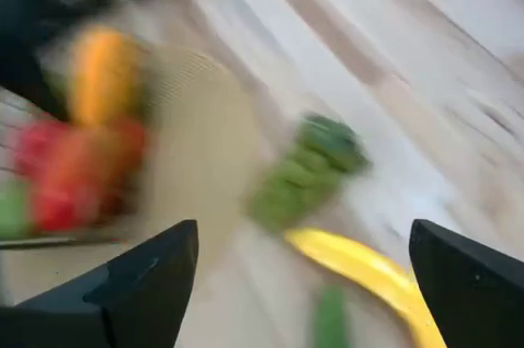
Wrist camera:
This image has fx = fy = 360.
Give me the side offset to the yellow banana, measured from the fingertips. I need it in centimetres. Digits only. Use signs: + is right.
4.7
In 3D, how far are the fingertips from the cucumber at (330, 337)? I need it in centimetres. Digits only.
22.9
how far ahead along the gripper direction is the yellow banana
I need it in centimetres. Digits only.
18.4
